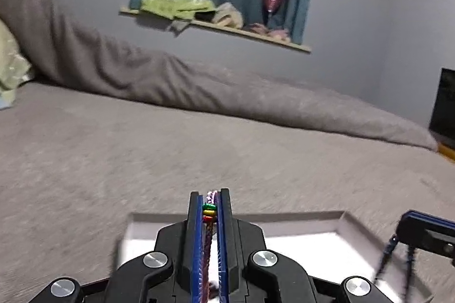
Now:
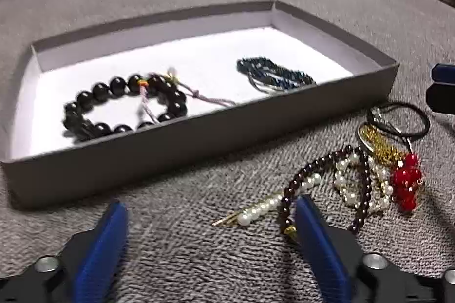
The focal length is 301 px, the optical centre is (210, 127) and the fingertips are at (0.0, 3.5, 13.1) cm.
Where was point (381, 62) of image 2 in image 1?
[422, 292]
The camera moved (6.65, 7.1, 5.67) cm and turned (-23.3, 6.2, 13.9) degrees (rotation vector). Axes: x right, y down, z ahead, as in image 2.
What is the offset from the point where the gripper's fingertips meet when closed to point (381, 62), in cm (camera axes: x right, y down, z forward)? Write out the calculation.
In image 1: (422, 292)
Lens distortion: too large to triangulate
Depth by eye ~ 23.3 cm
Right of the camera ~ 15.3 cm
Down from the camera ~ -5.8 cm
Offset = (right, down, depth) - fingertips = (15.3, -5.8, 23.3) - (0.0, 3.5, 13.1) = (15.3, -9.3, 10.2) cm
Between the fingers? no
